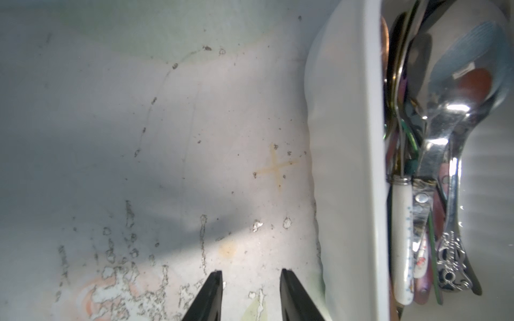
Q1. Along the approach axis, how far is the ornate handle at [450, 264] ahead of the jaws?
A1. Roughly 3.0cm.

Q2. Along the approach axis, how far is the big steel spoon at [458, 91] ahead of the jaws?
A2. Roughly 4.4cm.

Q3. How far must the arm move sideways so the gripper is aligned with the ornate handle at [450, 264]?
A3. Estimate: 15.4cm right.

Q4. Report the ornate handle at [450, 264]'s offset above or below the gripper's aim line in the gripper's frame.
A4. You'd move 3.9cm down.

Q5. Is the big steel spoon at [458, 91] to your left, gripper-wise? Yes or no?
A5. no

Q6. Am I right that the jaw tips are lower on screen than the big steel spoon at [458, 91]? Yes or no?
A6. Yes.

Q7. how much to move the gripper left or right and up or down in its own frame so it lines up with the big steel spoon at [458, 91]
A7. Go 11.4cm right and 7.8cm up.

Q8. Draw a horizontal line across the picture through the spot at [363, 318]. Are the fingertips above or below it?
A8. In the picture, the fingertips are above the spot at [363, 318].

